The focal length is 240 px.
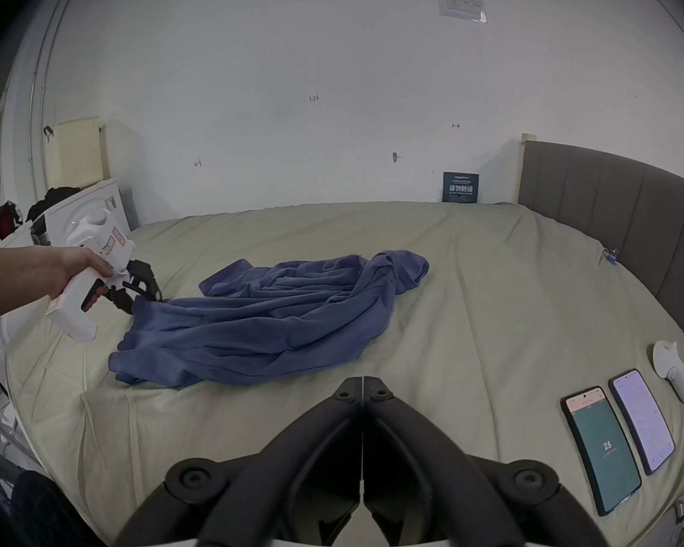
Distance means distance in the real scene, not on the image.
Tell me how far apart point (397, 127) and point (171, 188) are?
4.076 feet

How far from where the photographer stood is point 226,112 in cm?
92.1

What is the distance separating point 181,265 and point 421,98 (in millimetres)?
1074

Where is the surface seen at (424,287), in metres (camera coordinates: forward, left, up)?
(0.403, -0.142, -0.024)

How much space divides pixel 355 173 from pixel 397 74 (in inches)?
19.30

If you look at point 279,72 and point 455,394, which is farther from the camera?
point 279,72

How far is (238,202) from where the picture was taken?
3.750ft

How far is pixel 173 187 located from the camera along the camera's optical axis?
1132mm

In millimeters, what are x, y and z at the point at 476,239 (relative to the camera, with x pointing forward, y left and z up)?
(545, -335, 86)

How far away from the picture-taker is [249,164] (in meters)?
1.046

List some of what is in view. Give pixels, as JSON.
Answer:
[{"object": "white wall", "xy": [308, 59]}, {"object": "dark grey ribbed headboard", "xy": [646, 232]}]

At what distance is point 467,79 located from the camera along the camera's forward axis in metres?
0.731

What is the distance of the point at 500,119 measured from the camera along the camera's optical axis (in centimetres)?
79.2

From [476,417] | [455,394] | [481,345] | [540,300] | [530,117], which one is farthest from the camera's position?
[530,117]

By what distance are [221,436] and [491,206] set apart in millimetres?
1061

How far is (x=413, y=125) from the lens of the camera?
2.906ft

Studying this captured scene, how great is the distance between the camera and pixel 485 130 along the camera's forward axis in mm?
837
